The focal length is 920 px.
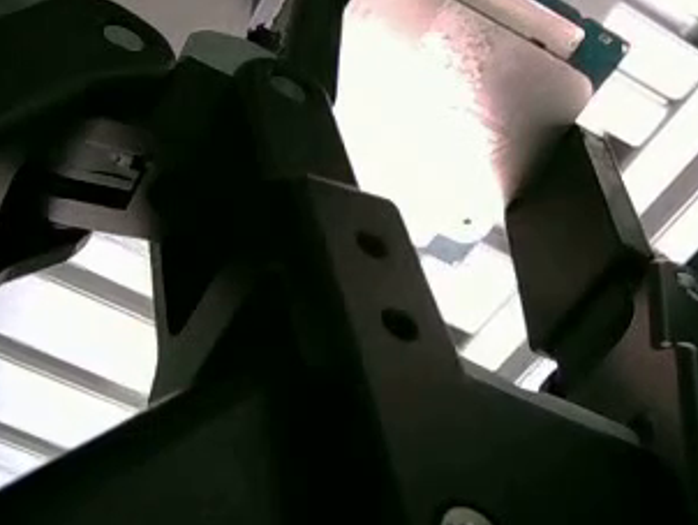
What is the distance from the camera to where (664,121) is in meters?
0.238

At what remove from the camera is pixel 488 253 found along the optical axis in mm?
269

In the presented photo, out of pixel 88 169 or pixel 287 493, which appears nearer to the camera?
pixel 287 493

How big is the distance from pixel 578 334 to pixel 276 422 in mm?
67

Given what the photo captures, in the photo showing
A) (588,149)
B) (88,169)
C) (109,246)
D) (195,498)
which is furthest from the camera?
(109,246)

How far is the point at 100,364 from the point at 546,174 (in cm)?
19.4

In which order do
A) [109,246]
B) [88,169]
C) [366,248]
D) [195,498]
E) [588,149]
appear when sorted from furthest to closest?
[109,246] → [588,149] → [88,169] → [366,248] → [195,498]

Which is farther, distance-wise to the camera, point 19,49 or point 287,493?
point 19,49

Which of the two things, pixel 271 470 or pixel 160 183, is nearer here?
pixel 271 470

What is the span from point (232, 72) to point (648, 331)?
6.2 cm

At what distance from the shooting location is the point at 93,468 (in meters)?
0.069

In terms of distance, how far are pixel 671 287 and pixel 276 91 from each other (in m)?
0.057

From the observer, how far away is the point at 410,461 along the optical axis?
0.070 m

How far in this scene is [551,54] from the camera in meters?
0.144

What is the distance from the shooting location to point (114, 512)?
66 millimetres

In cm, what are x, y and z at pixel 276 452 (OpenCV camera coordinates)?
(-0.6, 1.5, 7.7)

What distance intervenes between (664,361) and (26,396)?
258 mm

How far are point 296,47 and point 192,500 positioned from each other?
0.252 feet

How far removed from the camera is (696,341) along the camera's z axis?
0.356ft

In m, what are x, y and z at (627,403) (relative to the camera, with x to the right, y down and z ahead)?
(0.032, 0.016, 0.105)

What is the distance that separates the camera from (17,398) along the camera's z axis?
0.317m

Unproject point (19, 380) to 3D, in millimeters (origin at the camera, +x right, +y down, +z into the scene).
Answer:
(-108, 38, 311)

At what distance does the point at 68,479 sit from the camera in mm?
68
